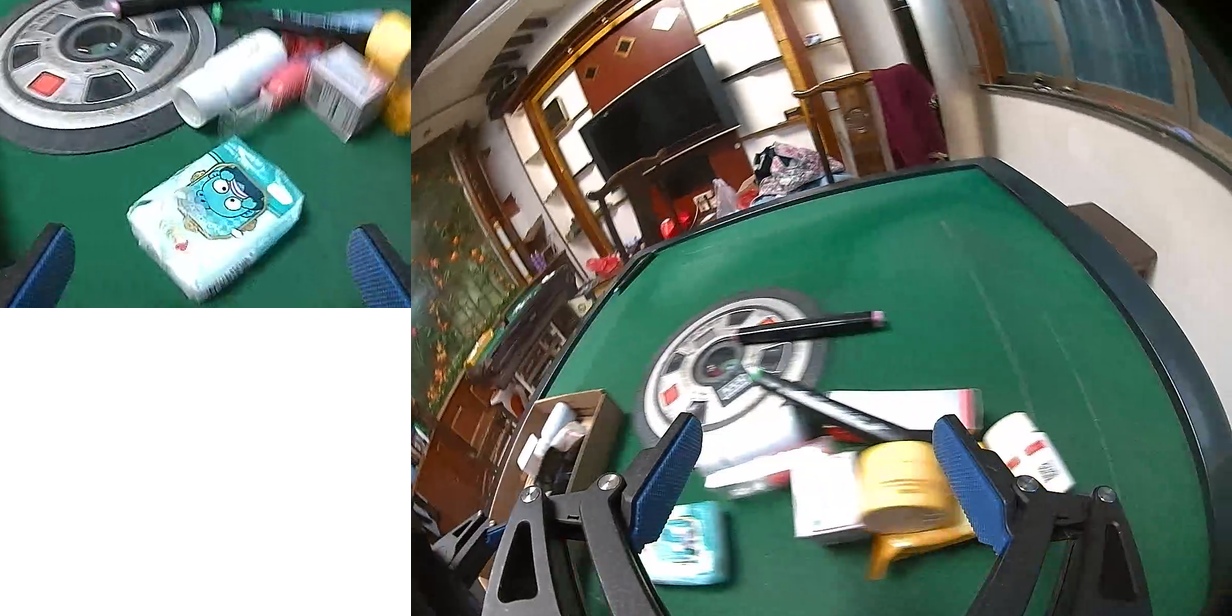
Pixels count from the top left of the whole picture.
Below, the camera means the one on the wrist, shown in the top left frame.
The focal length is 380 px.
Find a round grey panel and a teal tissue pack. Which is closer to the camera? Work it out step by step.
Round grey panel: at (97, 59), depth ≈ 26.7 cm
Teal tissue pack: at (217, 226), depth ≈ 16.5 cm
Compare the depths: 16.5 < 26.7
Closer: teal tissue pack
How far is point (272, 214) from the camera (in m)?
0.171
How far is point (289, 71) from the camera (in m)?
0.229
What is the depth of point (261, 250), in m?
0.164
